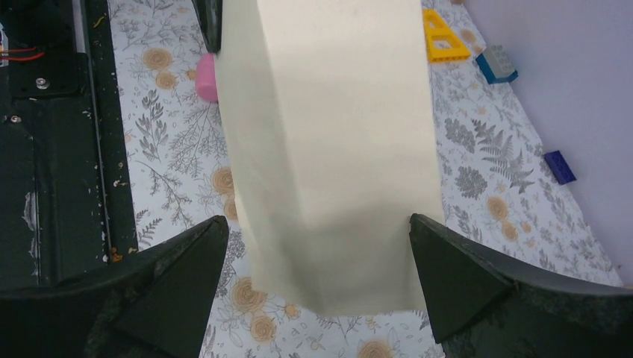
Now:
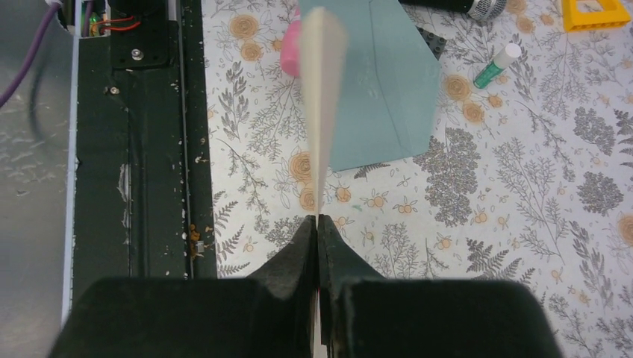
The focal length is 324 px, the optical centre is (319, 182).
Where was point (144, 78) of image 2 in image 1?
[51, 107]
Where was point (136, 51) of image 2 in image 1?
[41, 80]
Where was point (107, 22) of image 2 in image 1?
[3, 52]
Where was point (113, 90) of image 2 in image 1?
[13, 119]
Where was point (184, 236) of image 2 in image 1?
[105, 258]
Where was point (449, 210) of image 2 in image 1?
hidden
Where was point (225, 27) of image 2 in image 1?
[139, 59]
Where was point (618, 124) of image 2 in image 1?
[475, 130]
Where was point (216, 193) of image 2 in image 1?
[138, 212]
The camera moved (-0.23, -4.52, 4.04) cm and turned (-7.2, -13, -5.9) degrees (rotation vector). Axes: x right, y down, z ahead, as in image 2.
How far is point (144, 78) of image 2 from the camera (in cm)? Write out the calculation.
Same point in image 1: (51, 107)
Lens distortion: small
Corrected for the turn = (51, 107) rotated by (7.2, 13, 5.9) degrees = (159, 55)
Shift in y = 55 - 78 = -23 px
Pixels from centre = 55 - 182 = -127 px
Depth = (focal length * move down - pixels from centre * move ahead) / shift = (324 * (-4.52) - (-127) * 4.04) / (-23) = (-1464.48 - (-513.08)) / (-23) = -951.4 / (-23) = 41.4 cm
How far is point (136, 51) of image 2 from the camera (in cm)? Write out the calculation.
Same point in image 1: (41, 80)
Lens distortion: small
Corrected for the turn = (41, 80) rotated by (7.2, 13, 5.9) degrees = (152, 30)
Shift in y = 30 - 51 = -21 px
Pixels from centre = 30 - 182 = -152 px
Depth = (focal length * move down - pixels from centre * move ahead) / shift = (324 * (-4.52) - (-152) * 4.04) / (-21) = (-1464.48 - (-614.08)) / (-21) = -850.4 / (-21) = 40.5 cm
